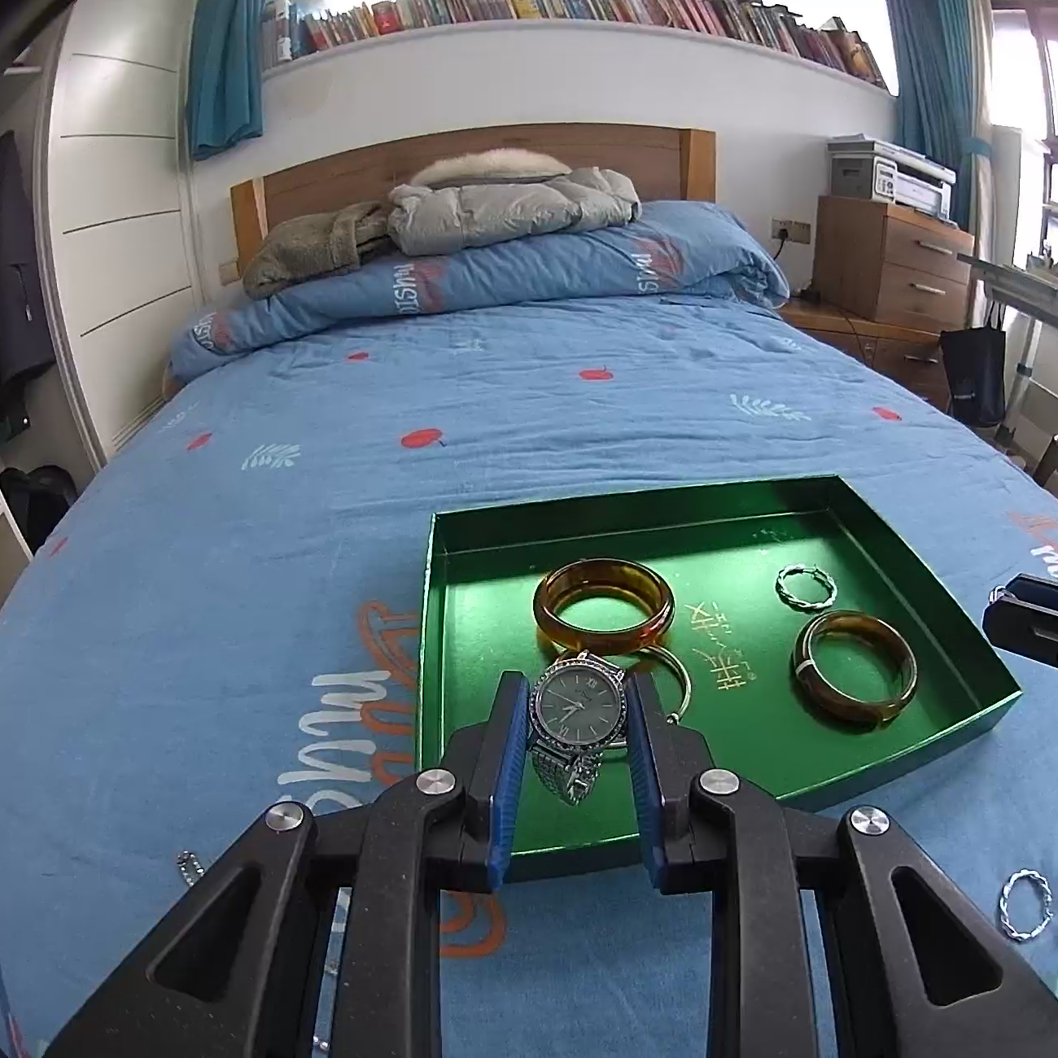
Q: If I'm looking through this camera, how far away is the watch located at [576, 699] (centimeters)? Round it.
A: 11 centimeters
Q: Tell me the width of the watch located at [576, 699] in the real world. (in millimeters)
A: 21 millimeters
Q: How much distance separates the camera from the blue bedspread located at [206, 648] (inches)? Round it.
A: 10 inches
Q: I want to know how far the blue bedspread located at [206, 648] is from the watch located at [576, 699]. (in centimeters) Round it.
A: 29 centimeters
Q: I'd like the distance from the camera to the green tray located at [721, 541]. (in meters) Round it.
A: 0.33 meters
